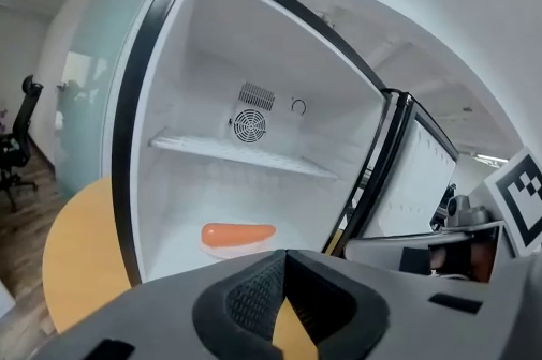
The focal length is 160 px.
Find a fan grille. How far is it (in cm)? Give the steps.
Location: (248, 126)
Opposite edges: (244, 109), (255, 142)
Size in the image = √((255 − 244)² + (142 − 109)²) = 35 px
Actual size ≈ 8.4 cm
Distance from the camera = focal length × actual size / size in the image = 160 × 8.4 / 35 = 38.4 cm
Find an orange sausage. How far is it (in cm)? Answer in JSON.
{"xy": [236, 235], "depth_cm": 32.0}
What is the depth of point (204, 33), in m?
0.19
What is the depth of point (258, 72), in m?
0.34
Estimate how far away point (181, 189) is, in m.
0.35
